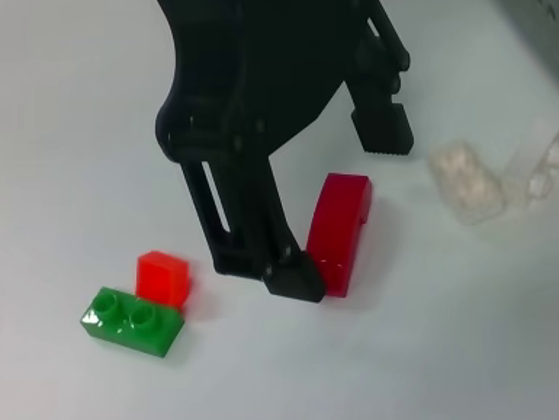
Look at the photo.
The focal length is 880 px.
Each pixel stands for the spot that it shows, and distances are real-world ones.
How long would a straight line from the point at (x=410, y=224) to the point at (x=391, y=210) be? Approx. 1.0 cm.
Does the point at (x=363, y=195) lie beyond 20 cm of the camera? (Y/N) Y.
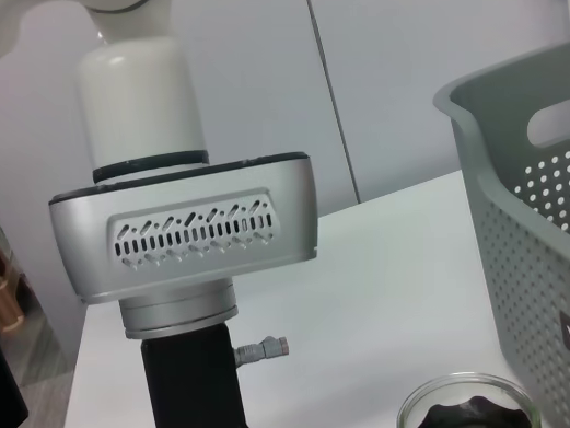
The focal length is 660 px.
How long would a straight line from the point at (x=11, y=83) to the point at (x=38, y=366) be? Approx. 170.2 cm.
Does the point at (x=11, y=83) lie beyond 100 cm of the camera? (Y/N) N.
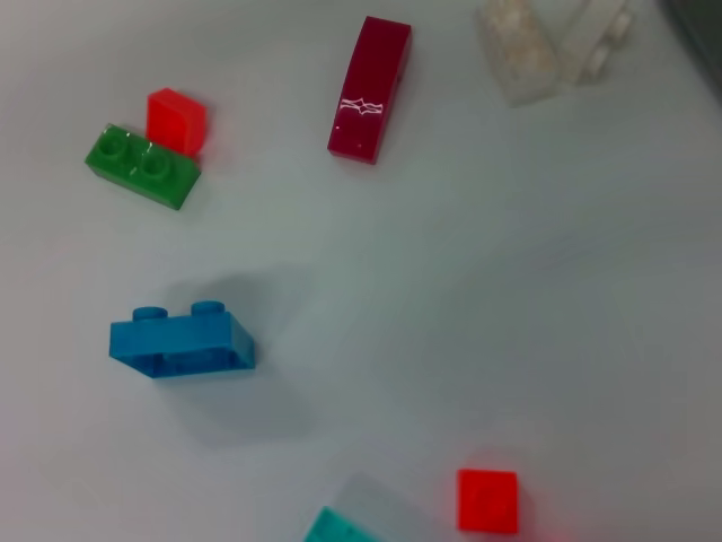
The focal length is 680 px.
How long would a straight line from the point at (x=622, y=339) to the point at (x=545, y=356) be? Approx. 2.3 cm.
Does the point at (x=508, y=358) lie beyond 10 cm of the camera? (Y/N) Y.
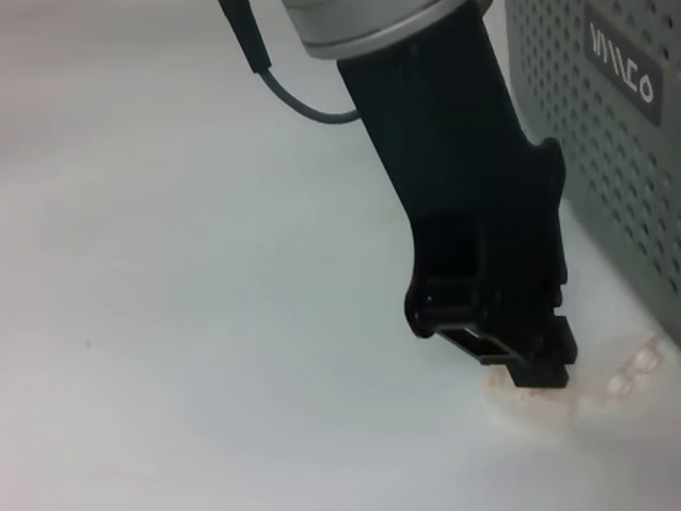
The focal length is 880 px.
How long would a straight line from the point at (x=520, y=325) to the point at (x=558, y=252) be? Approx. 3.0 cm.
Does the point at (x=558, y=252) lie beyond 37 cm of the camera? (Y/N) N.
